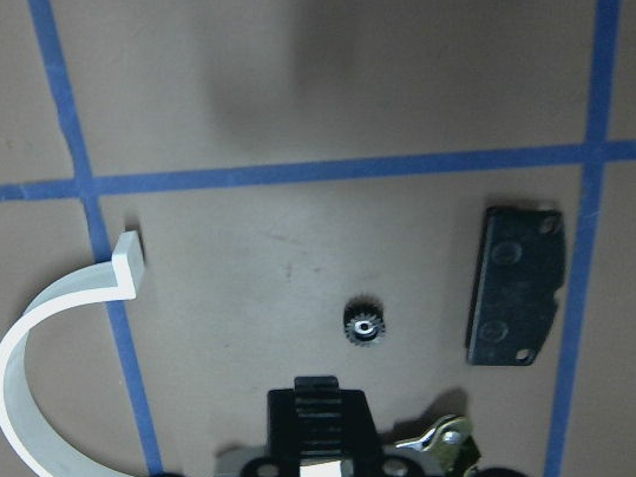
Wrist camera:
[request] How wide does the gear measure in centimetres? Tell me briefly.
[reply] About 2.0 cm across.
